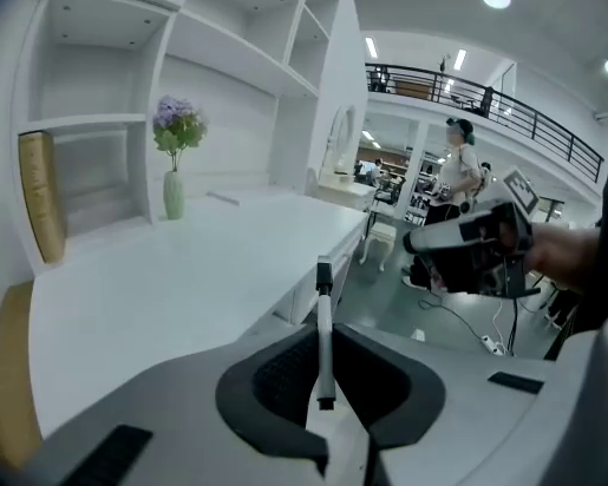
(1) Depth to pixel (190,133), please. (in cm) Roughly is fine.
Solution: About 34 centimeters.
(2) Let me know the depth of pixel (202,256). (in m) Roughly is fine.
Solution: About 0.32 meters.
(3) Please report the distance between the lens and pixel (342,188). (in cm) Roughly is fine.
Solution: About 155 centimeters.
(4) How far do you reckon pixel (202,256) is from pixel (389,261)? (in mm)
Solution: About 2120 millimeters.
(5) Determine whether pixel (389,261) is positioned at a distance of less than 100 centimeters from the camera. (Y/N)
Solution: N.
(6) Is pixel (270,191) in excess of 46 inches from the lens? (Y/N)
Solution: N.
